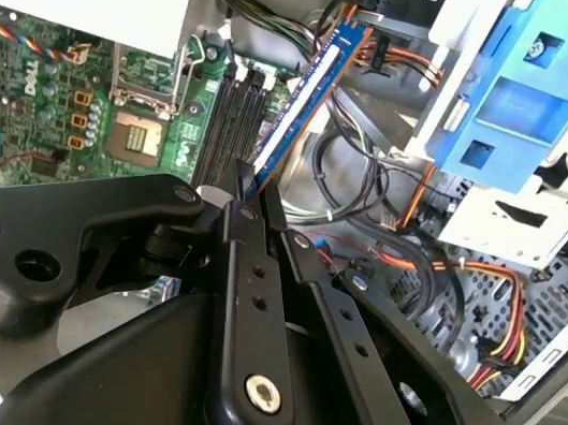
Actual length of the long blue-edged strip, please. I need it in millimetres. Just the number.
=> 59
